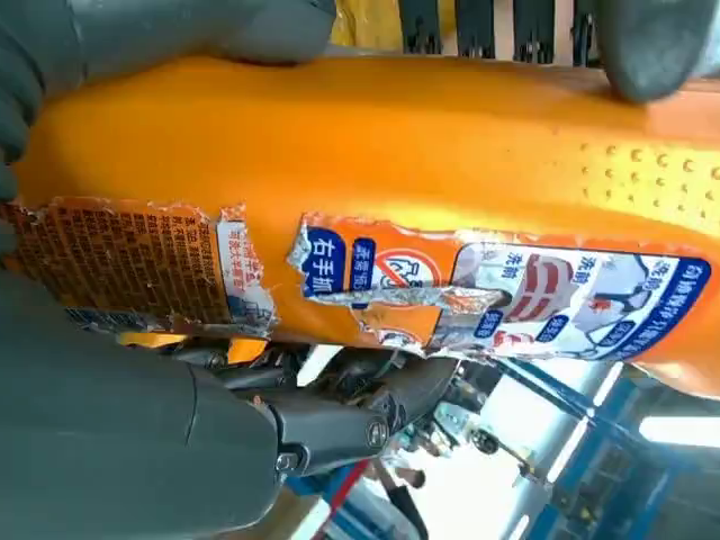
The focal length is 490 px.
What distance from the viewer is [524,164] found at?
11.5 centimetres

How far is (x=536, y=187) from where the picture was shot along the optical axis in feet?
0.38

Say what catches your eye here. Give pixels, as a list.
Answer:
- bottle (432,215)

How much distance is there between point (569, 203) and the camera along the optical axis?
0.12 meters

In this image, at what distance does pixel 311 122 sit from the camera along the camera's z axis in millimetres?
117

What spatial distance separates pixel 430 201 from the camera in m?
0.12

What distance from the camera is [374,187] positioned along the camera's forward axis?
11.6cm

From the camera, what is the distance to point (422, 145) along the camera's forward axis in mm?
116

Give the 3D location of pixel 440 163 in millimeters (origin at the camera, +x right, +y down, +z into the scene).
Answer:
(19, -25, 116)

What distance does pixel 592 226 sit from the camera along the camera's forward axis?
0.378ft

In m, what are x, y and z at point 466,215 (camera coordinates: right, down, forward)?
(0.025, -0.013, 0.116)

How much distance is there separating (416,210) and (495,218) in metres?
0.02
